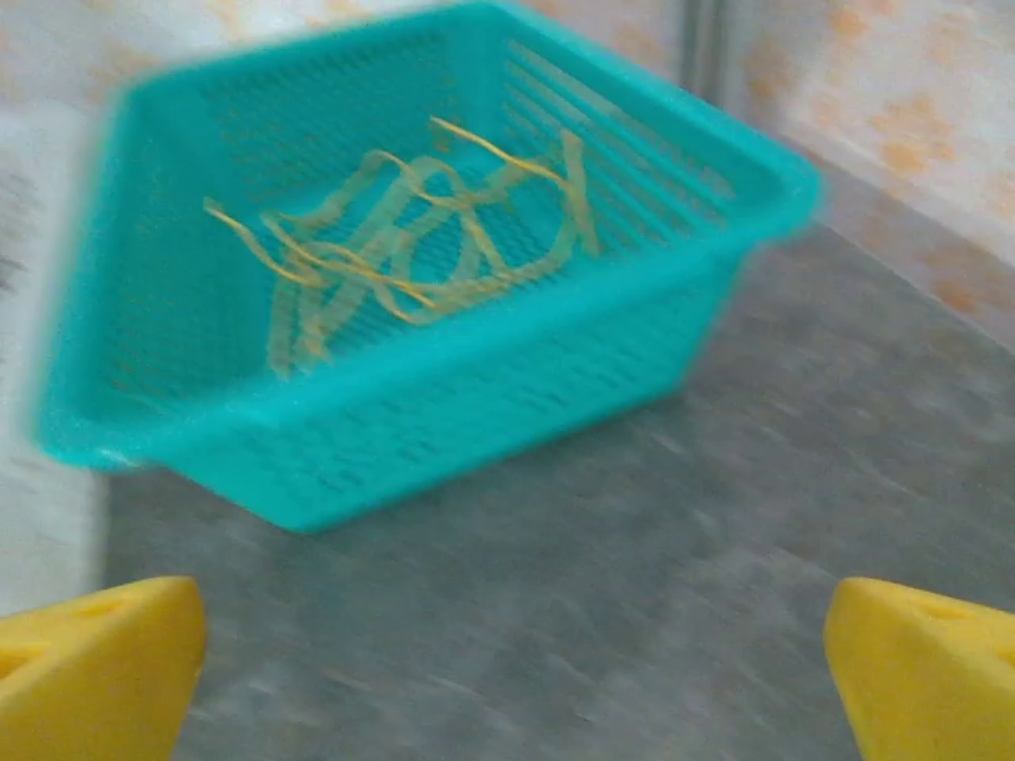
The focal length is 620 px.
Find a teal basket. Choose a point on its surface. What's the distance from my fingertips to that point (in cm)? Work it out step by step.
Where the fingertips would meet: pixel (516, 608), depth: about 9.3 cm
Teal basket: pixel (160, 376), depth: about 23.3 cm
Ahead = object depth - fingertip depth = 23.3 - 9.3 = 14.0 cm
Right of the fingertips: about -13.4 cm
Down from the fingertips: about -3.5 cm
Total distance = sqrt(ahead^2 + right^2 + down^2) = sqrt(14.0^2 + (-13.4)^2 + (-3.5)^2) = 19.7 cm
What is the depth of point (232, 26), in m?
0.41
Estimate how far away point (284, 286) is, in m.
0.38
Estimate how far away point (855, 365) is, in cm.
29.0
